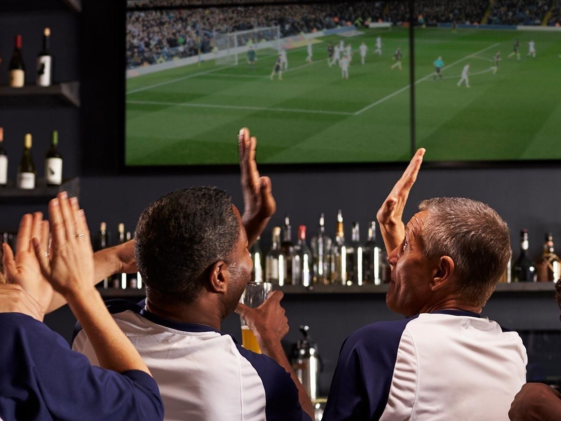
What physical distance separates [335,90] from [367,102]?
16 centimetres

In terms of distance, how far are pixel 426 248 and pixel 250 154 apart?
1.81 ft

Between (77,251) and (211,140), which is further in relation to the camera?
(211,140)

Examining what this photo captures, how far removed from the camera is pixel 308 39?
14.3 ft

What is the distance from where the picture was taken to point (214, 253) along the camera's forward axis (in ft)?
5.36

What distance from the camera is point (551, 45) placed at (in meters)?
4.15

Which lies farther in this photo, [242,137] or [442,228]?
[242,137]

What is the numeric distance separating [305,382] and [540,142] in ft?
5.07

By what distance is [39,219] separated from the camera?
1231 millimetres

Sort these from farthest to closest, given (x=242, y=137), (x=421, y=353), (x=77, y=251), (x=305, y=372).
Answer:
(x=305, y=372), (x=242, y=137), (x=421, y=353), (x=77, y=251)

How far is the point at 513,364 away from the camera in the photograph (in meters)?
1.54

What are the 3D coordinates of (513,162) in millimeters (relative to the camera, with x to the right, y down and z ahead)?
(1077, -223, 4129)

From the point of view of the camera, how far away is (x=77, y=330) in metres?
1.77

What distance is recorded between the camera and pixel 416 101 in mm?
4224

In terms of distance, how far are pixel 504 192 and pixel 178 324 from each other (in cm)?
288

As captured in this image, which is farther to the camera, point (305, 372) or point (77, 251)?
point (305, 372)

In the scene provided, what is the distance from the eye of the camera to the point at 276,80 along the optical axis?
4362mm

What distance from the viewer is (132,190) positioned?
4.43 metres

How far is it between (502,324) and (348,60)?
145 centimetres

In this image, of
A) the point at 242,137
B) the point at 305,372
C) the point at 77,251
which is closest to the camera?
the point at 77,251

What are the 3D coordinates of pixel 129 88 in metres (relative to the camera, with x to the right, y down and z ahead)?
(-0.71, -0.58, 4.43)

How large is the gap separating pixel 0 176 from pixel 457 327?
3236mm

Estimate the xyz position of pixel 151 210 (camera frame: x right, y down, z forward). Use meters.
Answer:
(-0.23, 0.00, 1.67)
